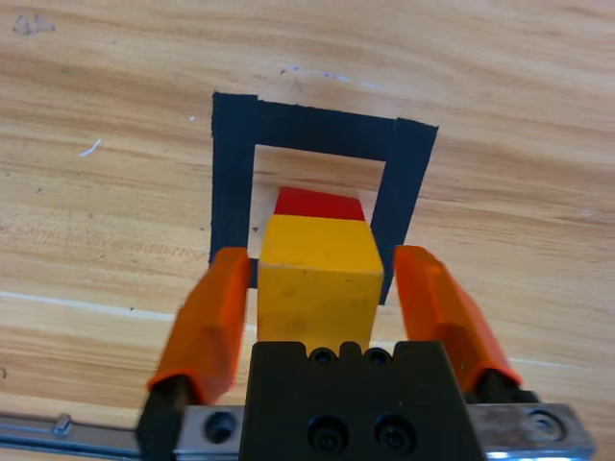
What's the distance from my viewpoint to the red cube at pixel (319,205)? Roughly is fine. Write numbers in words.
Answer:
One hundred seventy-eight millimetres.
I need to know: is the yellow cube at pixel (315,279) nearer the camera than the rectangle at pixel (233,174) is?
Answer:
Yes.
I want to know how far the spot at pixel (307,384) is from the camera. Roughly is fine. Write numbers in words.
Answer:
Seventy-three millimetres.
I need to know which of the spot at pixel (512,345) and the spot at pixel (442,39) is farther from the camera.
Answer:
The spot at pixel (512,345).
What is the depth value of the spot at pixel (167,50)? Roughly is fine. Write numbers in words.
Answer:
One hundred fifty-nine millimetres.
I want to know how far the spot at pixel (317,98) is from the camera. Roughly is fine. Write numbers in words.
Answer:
One hundred sixty-seven millimetres.
